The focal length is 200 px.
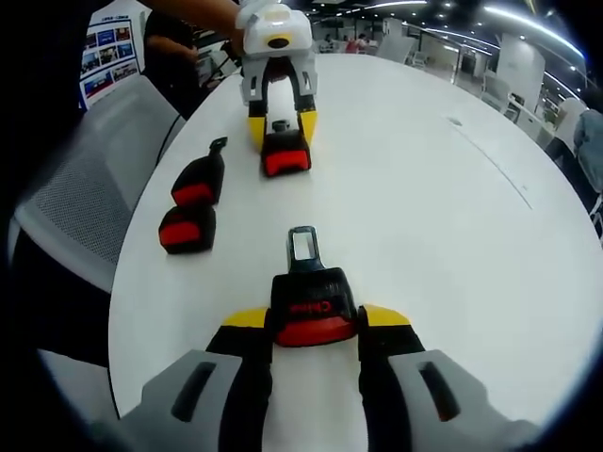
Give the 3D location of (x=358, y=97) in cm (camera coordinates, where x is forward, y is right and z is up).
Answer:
(37.3, 11.3, 27.8)

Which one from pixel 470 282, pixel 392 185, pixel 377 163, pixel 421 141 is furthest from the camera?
pixel 421 141

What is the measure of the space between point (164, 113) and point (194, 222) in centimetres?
46.3

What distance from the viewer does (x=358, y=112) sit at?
0.311m

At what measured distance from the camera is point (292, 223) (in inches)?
6.41

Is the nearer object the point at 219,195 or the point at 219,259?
the point at 219,259

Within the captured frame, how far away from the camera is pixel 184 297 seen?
0.406 feet

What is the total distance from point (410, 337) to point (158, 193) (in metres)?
0.298

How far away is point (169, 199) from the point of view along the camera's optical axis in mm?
200

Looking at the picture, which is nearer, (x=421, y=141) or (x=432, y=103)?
(x=421, y=141)

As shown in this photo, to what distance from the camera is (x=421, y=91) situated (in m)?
0.456

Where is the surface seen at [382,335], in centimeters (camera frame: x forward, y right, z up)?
(7.1, 3.2, -4.9)

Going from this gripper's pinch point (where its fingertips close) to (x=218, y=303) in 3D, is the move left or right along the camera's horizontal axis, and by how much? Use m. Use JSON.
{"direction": "left", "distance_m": 0.068}

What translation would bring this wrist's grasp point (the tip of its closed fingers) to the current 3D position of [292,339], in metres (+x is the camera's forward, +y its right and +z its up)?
(-0.036, -0.012, 0.001)

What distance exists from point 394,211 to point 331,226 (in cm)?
5.9

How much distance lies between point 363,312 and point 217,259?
11.5cm

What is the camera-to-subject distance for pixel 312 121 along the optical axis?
8.62 inches

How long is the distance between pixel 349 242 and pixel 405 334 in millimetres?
87

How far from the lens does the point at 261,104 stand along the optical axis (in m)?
0.205

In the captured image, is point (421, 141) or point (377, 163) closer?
point (377, 163)

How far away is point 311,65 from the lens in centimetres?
19.1

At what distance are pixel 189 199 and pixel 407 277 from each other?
20.4 cm

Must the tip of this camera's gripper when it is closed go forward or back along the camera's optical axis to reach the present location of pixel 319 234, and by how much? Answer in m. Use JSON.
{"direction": "forward", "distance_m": 0.029}

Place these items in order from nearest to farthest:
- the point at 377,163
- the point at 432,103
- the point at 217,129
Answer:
the point at 377,163 < the point at 217,129 < the point at 432,103

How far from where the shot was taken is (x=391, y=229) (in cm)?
15.2

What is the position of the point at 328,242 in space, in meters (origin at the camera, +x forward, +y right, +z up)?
(0.149, 0.015, -0.016)

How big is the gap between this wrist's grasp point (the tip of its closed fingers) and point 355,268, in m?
0.042
